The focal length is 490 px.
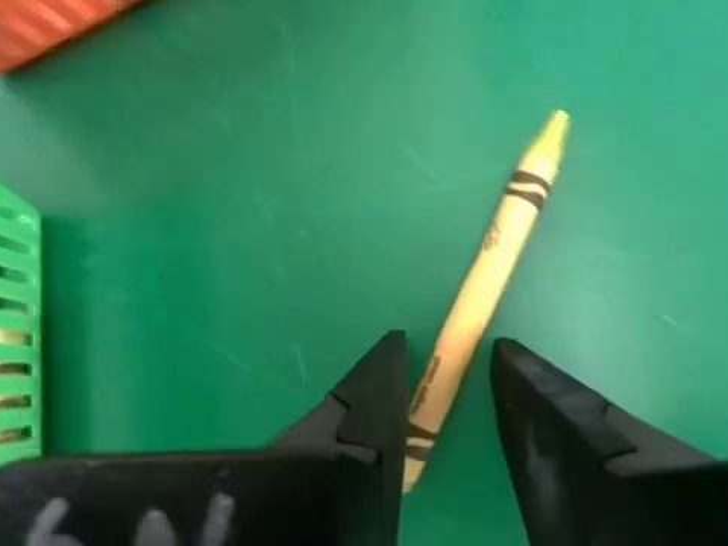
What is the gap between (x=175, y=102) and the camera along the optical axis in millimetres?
132

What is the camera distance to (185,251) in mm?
126

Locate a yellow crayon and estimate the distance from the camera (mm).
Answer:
(489, 258), 107 mm

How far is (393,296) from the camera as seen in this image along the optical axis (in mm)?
115

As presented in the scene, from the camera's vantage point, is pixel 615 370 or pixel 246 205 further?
pixel 246 205

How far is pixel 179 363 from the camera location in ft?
0.396

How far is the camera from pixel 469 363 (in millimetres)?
108

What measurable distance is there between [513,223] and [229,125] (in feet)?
0.246

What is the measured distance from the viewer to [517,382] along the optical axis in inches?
3.44

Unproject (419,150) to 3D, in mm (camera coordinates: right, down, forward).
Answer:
(14, -30, 119)

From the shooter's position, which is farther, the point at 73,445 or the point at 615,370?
the point at 73,445

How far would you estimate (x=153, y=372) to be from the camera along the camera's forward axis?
12.2 cm

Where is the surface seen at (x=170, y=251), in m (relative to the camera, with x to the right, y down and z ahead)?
(-0.047, -0.005, 0.126)

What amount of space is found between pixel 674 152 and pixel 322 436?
103mm

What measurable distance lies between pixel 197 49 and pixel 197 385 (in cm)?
8.6

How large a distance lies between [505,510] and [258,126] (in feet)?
0.351

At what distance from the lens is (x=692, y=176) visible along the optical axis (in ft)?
0.351
